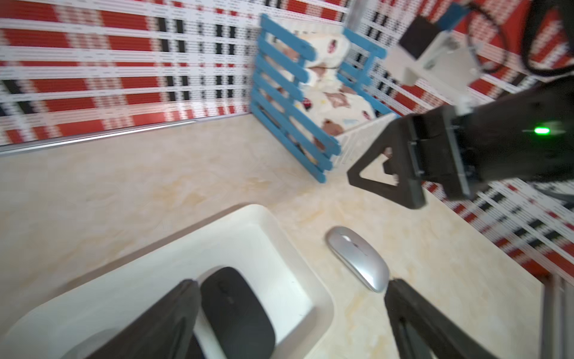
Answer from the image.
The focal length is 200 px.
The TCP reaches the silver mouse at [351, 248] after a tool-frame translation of 4.1 inches right, 6.3 inches down and 7.2 inches forward.
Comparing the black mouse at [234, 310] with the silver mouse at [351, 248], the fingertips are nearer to the black mouse.
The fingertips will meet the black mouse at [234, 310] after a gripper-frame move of 2.5 inches left, 5.7 inches down and 3.1 inches forward.
